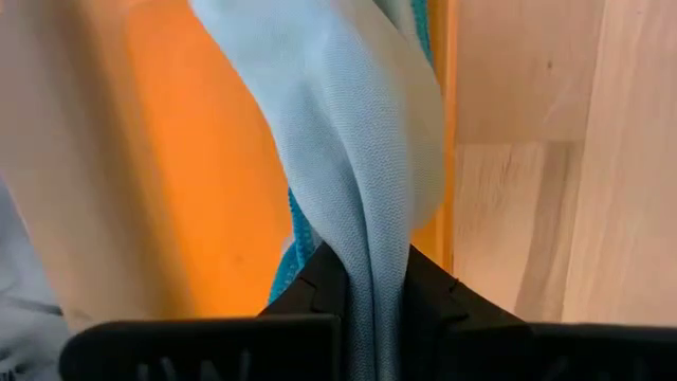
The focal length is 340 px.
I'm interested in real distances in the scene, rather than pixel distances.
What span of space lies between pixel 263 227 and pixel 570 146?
0.145 m

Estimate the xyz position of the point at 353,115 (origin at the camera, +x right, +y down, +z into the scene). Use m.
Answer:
(0.003, -0.019, 0.085)

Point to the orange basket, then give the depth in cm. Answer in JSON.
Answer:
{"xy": [213, 181], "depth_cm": 18.6}

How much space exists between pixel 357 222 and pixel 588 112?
101 mm

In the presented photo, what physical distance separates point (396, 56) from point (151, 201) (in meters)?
0.171

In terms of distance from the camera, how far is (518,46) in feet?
0.405

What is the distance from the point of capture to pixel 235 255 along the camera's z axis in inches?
7.85

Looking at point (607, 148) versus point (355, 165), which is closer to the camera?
point (355, 165)

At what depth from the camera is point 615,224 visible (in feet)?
0.430

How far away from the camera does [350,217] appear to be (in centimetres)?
8.4

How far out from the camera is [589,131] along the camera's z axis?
12.5 centimetres

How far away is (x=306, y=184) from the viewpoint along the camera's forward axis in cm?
9.0

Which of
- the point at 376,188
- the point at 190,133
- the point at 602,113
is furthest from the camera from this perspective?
the point at 190,133

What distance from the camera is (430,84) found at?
0.104 meters

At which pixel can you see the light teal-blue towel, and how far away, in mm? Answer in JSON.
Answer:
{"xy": [339, 138], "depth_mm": 90}

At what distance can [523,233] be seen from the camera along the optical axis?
14.4cm

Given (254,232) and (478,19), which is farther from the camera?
(254,232)

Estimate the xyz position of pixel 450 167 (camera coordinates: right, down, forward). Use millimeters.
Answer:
(46, -11, 145)
